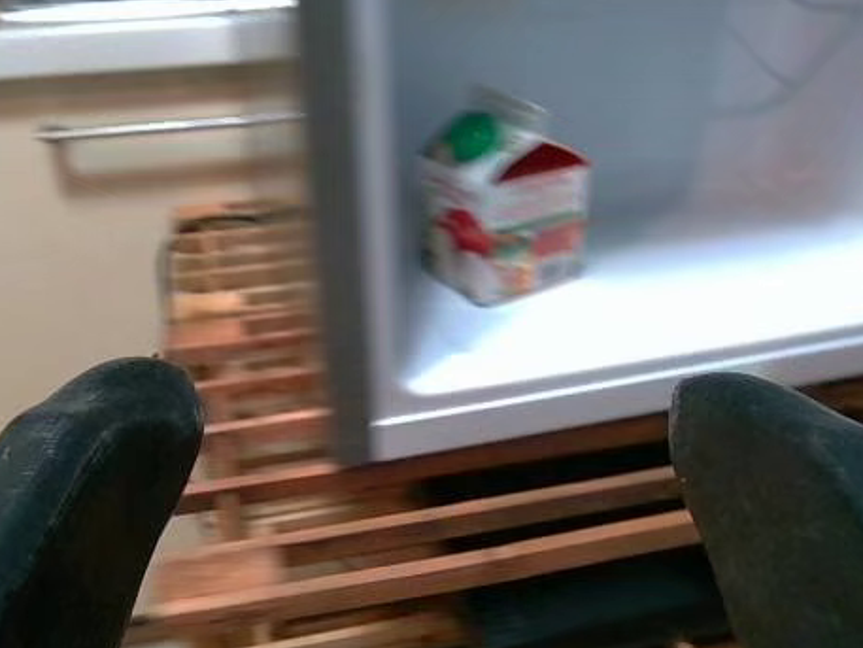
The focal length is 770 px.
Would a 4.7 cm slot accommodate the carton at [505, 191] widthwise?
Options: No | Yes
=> No
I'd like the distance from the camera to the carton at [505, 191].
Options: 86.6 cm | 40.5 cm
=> 40.5 cm
